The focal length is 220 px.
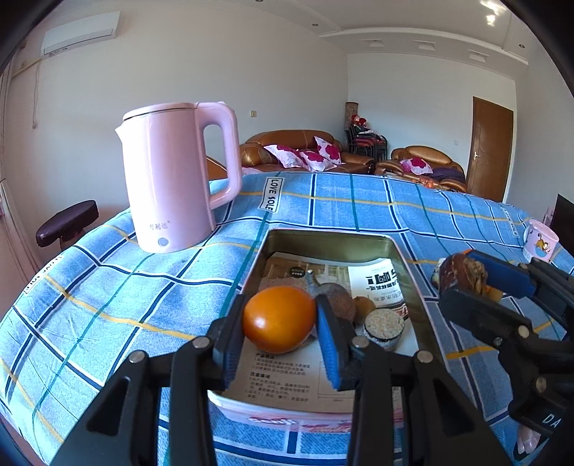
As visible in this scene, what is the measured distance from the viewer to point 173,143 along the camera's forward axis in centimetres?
24.5

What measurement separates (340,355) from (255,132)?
9.470 ft

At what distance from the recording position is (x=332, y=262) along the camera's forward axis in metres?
0.268

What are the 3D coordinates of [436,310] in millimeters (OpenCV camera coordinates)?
(169, 71, 185)

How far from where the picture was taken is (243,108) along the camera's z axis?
2269mm

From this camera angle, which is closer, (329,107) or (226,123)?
(226,123)

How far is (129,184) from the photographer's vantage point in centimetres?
25.3

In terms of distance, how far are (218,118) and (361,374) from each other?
32.9cm

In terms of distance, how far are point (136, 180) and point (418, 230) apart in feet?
1.494

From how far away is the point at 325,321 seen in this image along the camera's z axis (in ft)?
0.307

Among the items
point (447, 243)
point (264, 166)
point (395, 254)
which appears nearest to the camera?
point (395, 254)

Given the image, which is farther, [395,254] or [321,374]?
[395,254]

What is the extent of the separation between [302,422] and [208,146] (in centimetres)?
252.4

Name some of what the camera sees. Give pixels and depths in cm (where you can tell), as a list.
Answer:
- small yellowish fruit (364, 307): 17.5 cm
- pale grainy lid (384, 324): 14.7 cm
- open rectangular metal tin (323, 238): 25.5 cm
- pink cartoon mug (540, 240)
- upright pink electric kettle (172, 176): 26.3 cm
- blue checked cloth (108, 287): 21.6 cm

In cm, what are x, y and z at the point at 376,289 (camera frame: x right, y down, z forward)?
(10.4, 4.8, 22.0)

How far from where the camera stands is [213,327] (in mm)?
89

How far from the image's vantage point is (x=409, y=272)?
0.175 meters

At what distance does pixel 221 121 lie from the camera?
27.4 centimetres
